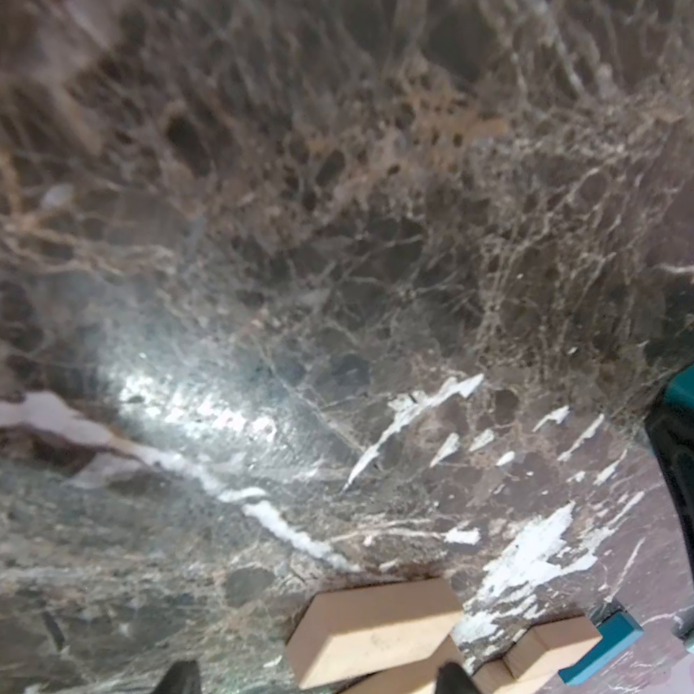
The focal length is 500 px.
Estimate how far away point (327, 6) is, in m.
0.066
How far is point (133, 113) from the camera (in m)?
0.065
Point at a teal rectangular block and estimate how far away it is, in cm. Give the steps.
Pixel: (620, 630)
Edge pixels: (563, 681), (632, 618)
Span in pixels = sqrt((632 - 563)^2 + (681 - 618)^2) = 93 px
Physical span: about 6.1 cm
Distance from the camera = focal length * physical span / span in pixels = 500 * 6.1 / 93 = 32.8 cm
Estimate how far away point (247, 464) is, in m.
0.111
